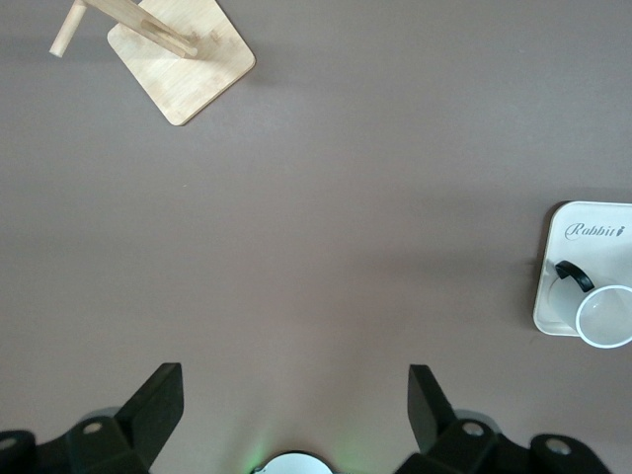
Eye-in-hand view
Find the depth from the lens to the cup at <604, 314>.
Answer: Around 61.0 centimeters.
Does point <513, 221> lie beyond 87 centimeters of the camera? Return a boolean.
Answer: False
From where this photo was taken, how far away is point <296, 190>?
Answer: Around 59.8 centimeters.
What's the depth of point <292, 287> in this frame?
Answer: Around 63.7 centimeters.
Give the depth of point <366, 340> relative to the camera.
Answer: Around 65.4 centimeters.
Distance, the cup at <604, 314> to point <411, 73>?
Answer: Around 49.0 centimeters.
